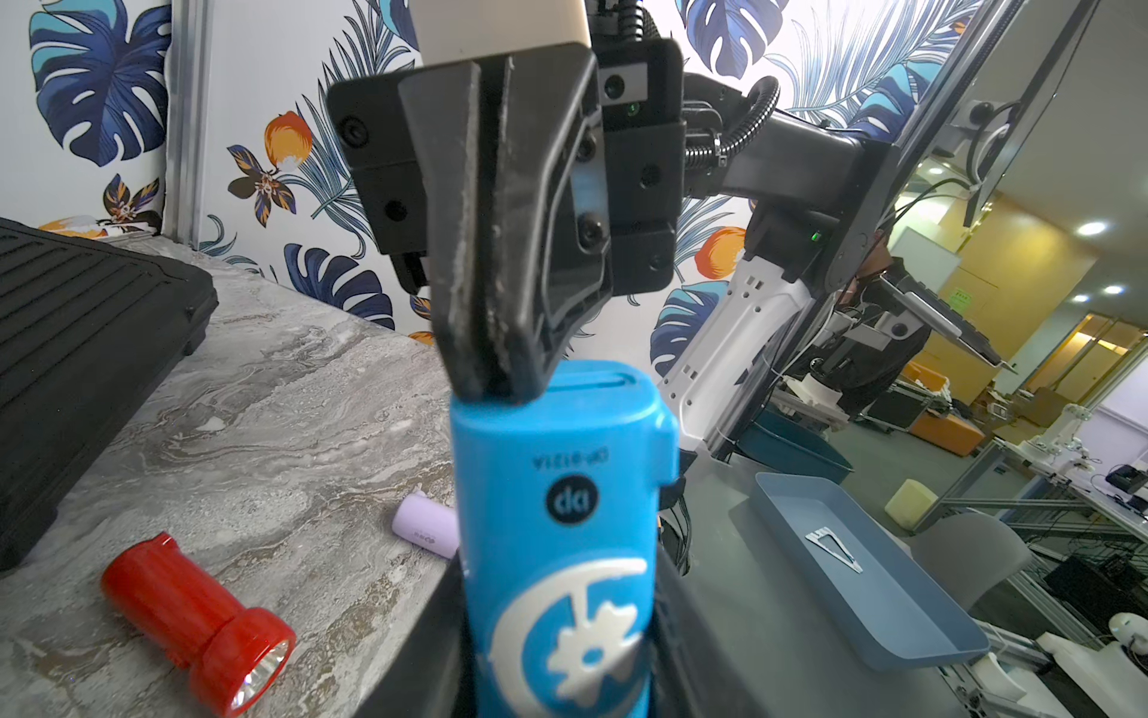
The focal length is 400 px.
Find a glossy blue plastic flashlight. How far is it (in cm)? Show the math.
Pixel: (564, 465)
Edges: (461, 538), (656, 538)
Span in pixels = 656 - 461 = 195 px
Actual span: about 3.3 cm
Distance = focal length * actual span / span in pixels = 400 * 3.3 / 195 = 6.8 cm
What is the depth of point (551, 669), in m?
0.07
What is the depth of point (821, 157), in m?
0.30
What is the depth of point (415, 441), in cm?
49.2
